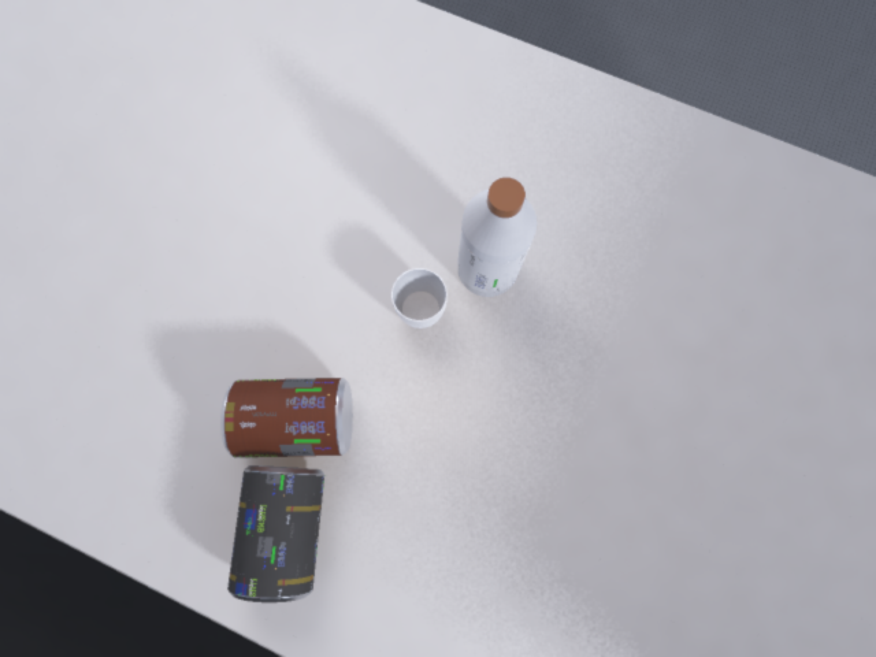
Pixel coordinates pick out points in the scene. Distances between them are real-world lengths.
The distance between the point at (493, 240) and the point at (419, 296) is 6 inches.
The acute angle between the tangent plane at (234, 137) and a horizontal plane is 0°.
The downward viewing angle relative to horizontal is 76°.
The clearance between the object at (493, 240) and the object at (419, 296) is 1 inch.
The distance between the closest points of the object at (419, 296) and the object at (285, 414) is 3 inches.
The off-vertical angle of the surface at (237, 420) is 81°.
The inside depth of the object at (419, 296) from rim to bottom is 2 inches.
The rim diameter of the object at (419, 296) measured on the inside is 2 inches.
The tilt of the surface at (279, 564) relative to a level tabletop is 22°.
